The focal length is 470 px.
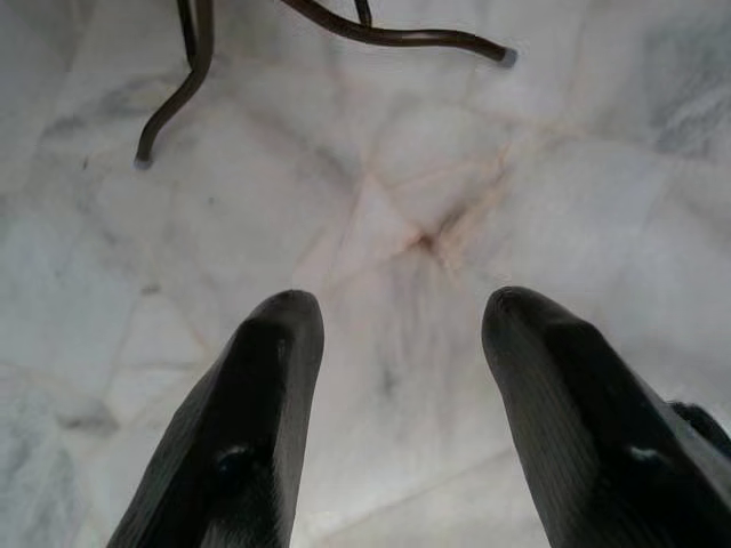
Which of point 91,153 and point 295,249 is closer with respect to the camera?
point 295,249

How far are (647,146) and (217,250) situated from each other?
27.37 inches

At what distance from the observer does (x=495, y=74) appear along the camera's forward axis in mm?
745

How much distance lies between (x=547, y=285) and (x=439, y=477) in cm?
31.5

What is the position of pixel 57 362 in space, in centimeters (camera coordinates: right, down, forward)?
(-56.7, 15.6, 83.3)

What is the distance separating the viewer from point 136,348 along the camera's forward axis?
2.654 ft

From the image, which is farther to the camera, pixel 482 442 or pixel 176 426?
pixel 482 442

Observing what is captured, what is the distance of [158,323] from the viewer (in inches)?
31.76

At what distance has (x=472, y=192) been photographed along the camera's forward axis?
710 mm

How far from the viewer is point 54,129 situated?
883mm

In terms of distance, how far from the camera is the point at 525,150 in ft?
2.316

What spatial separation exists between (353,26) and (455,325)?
17.26 inches

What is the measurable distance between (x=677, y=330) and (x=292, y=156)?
63.9cm

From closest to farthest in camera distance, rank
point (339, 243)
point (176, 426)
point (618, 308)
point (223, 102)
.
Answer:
point (176, 426)
point (618, 308)
point (339, 243)
point (223, 102)

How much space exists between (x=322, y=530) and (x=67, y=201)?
0.736 m

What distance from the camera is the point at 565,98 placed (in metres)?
0.718

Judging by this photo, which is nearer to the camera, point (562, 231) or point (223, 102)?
point (562, 231)

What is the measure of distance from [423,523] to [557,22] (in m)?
0.812

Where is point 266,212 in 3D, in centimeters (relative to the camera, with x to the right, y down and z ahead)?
(-17.9, -10.8, 79.4)

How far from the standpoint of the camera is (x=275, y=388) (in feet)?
0.206

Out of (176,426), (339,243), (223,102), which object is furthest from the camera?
(223,102)

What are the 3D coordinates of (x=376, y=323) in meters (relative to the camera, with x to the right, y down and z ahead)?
(0.007, 0.073, 0.712)

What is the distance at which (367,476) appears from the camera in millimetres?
682
